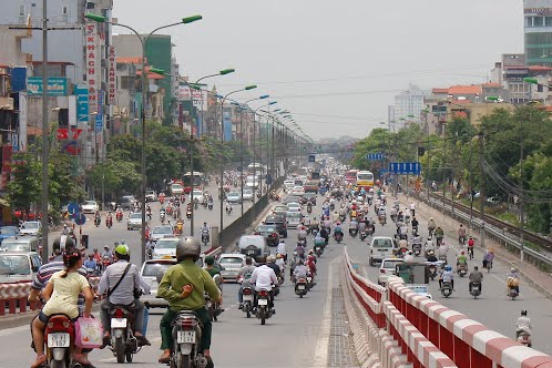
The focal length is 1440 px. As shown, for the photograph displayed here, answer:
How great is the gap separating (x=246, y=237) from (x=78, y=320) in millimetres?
60996

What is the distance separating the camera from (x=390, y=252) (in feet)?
250

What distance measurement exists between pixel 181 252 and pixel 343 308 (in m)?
29.5

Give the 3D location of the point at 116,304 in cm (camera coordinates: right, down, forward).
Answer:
(-198, 150, 1811)

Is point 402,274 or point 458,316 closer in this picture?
point 458,316

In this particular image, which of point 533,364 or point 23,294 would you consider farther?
point 23,294

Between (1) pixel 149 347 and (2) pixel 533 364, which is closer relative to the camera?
(2) pixel 533 364

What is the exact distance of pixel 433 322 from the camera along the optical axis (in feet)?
32.4

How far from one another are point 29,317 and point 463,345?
24773 mm

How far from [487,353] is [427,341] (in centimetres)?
347

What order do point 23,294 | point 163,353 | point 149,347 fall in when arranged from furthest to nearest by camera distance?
point 23,294 > point 149,347 > point 163,353

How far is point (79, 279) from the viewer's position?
44.4 feet

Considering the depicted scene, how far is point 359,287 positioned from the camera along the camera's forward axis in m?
29.4

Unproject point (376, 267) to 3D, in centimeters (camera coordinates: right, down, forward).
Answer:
(523, 436, 7511)

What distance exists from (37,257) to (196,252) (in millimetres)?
29228

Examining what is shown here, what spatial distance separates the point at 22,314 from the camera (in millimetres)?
32334

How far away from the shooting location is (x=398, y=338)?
1311 cm

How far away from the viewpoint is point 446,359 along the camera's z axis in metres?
8.07

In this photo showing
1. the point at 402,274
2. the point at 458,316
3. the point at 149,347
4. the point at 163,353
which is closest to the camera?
the point at 458,316

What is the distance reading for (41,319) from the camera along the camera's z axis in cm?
1373

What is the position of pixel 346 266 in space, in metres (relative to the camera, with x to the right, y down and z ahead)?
(2.41, 2.82, 49.30)

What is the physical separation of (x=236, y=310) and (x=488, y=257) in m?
31.1

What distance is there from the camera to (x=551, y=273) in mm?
70179
